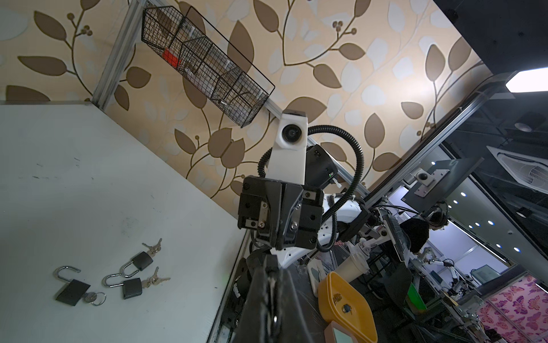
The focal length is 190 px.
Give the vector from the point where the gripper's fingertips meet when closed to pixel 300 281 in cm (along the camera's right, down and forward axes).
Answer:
(10.7, 35.8, 66.4)

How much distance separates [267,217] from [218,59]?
617mm

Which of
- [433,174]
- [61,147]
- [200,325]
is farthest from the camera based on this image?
[433,174]

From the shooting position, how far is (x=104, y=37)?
61.1 cm

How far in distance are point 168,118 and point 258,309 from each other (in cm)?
83.2

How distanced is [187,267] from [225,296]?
0.409 ft

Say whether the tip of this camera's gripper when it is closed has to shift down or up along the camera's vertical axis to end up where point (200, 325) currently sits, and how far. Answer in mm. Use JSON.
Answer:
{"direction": "down", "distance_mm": 266}

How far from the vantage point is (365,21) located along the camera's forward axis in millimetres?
602

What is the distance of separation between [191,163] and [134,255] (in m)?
0.42

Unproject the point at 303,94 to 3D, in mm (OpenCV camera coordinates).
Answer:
(107, -254, 677)

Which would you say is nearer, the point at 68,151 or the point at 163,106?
the point at 68,151

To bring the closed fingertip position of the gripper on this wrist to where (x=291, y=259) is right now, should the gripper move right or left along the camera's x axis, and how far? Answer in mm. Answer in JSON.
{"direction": "right", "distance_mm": 47}

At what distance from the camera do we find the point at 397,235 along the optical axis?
662 mm

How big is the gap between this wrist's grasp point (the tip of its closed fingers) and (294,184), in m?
0.12

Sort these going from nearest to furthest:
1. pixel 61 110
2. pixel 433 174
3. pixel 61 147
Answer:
pixel 61 147 → pixel 61 110 → pixel 433 174

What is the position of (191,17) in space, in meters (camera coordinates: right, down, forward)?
(-0.274, -0.475, 0.632)

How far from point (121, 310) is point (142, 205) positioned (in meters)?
0.25

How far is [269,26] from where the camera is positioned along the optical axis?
626 mm

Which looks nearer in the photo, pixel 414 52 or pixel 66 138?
pixel 66 138

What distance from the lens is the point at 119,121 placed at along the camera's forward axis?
30.29 inches

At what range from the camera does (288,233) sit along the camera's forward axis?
0.20m

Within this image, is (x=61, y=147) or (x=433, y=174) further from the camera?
(x=433, y=174)

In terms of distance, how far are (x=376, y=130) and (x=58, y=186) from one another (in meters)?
0.91

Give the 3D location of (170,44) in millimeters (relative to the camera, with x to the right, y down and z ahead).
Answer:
(-304, -350, 561)

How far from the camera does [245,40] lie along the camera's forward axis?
64.3cm

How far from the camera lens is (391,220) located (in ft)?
2.26

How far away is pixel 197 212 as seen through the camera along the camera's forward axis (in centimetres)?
65.3
